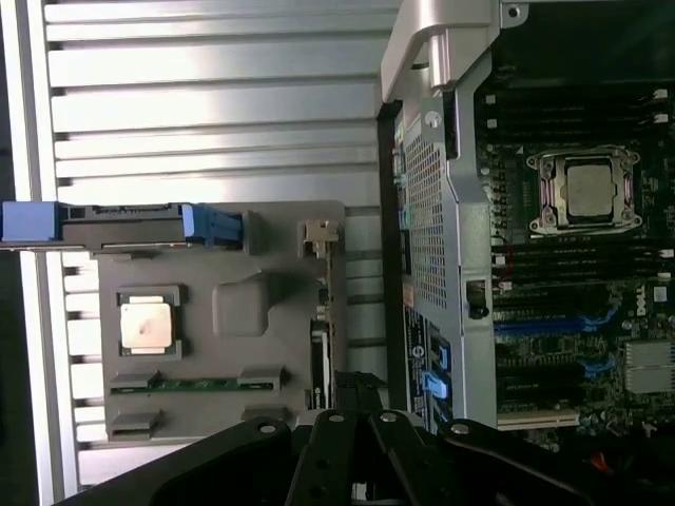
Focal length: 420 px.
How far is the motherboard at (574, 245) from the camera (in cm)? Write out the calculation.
Actual size ~ 31.5 cm
Endpoints: (574, 89), (574, 451)
Size in pixels = 451 - 89 = 362 px
Distance = focal length * actual size / size in pixels = 420 * 31.5 / 362 = 36.5 cm
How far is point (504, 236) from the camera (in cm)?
36.0
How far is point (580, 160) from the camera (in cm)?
35.7
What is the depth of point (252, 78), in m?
0.370
